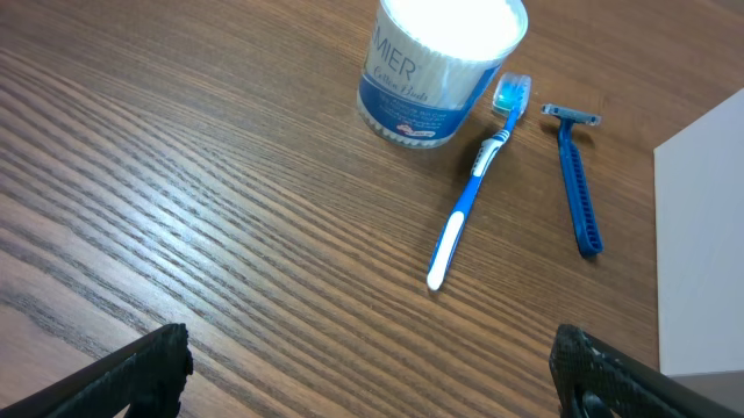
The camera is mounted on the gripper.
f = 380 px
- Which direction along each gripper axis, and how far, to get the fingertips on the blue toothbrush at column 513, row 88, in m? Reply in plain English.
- The hand-frame displacement from the fingertips to the blue toothbrush at column 513, row 88 is 0.105 m right, 0.030 m up and 0.223 m forward.
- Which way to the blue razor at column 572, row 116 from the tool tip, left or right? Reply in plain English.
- In the photo, the blue razor at column 572, row 116 is found to the right of the gripper.
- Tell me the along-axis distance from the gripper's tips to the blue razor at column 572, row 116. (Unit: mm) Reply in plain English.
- The axial distance from the jaws to the blue razor at column 572, row 116 is 204 mm.
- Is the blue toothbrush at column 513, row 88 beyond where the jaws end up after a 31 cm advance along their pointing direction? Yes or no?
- no
